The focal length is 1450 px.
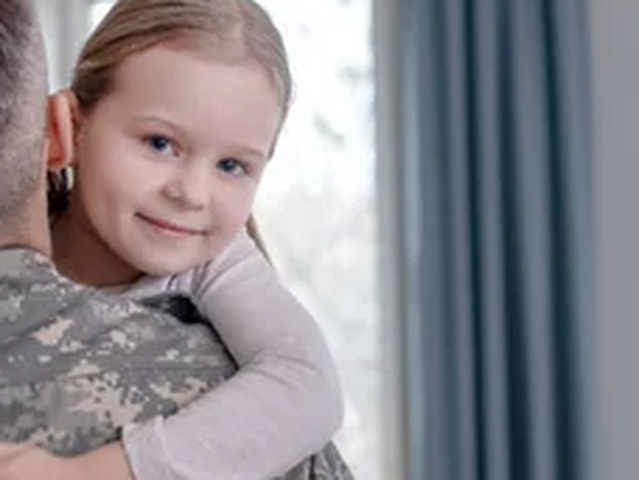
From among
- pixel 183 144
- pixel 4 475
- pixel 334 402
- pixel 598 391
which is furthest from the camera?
pixel 598 391

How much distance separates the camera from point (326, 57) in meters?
4.06

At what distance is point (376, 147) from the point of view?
395cm

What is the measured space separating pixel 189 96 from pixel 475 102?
2.48m

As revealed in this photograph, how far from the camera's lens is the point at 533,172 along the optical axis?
3634 mm

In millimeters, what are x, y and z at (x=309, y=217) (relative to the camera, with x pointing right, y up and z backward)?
(-29, 62, -4053)

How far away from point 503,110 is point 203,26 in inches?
97.7

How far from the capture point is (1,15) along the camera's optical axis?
0.91 m

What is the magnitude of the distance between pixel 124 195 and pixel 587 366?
8.25ft

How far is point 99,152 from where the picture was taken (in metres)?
1.31

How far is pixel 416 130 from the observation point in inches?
147

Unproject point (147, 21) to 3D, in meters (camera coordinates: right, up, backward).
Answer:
(-0.15, 0.20, -1.30)

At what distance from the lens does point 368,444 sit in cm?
403

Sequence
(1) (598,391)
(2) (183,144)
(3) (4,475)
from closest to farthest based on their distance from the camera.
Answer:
(3) (4,475) → (2) (183,144) → (1) (598,391)

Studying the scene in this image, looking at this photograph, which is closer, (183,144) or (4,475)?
(4,475)

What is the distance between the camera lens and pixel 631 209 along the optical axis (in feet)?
12.2

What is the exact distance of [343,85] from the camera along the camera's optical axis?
13.3ft

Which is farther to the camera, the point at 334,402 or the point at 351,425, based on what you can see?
the point at 351,425

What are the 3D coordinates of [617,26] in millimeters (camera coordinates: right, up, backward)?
(733, 526, -3739)

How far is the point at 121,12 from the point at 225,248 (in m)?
0.24

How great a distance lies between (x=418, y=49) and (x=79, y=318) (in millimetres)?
2874

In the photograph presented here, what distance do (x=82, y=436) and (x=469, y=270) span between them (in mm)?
2823

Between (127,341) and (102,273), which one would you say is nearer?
(127,341)
